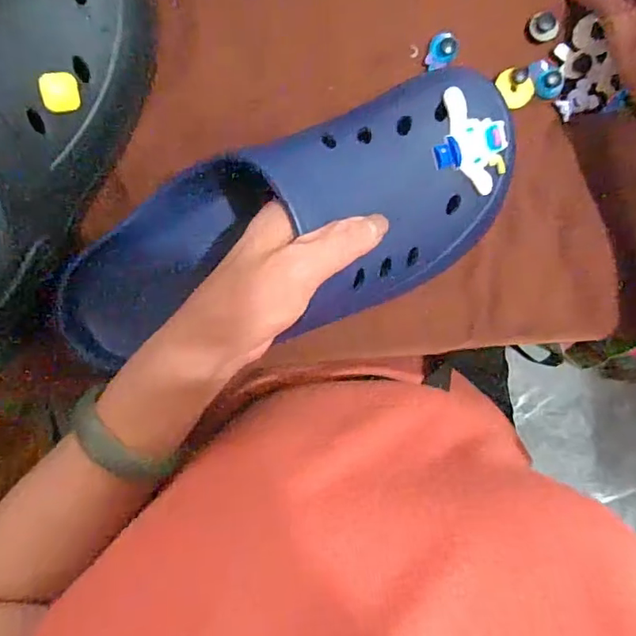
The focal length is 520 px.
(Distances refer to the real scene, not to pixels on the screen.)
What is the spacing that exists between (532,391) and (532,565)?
0.920 meters

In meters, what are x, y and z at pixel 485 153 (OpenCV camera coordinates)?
(0.092, -0.091, 0.288)

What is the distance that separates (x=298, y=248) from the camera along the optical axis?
0.761 feet

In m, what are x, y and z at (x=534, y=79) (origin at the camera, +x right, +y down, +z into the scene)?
(0.140, -0.156, 0.342)

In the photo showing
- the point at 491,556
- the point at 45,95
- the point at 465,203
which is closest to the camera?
the point at 491,556

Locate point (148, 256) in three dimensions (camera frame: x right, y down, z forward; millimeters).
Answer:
(-102, -37, 308)

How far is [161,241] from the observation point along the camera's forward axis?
30.8cm

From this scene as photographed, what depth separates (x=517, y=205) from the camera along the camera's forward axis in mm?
354

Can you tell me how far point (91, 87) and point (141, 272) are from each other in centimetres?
10.3

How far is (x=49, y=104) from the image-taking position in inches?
10.08

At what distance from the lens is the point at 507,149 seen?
0.292 m

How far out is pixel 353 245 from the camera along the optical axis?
250 millimetres

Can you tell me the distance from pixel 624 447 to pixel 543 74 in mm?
957

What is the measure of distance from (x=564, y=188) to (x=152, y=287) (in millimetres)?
277

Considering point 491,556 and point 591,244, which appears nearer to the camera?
point 491,556

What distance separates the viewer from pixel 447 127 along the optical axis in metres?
0.284

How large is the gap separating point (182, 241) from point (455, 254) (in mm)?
165

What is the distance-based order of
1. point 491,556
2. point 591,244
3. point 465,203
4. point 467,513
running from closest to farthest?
point 491,556
point 467,513
point 465,203
point 591,244

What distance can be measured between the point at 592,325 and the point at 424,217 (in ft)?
0.539

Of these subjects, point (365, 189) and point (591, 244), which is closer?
point (365, 189)

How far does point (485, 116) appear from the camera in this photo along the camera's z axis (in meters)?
0.287

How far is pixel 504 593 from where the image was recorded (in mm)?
192

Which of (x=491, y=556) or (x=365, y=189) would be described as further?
(x=365, y=189)
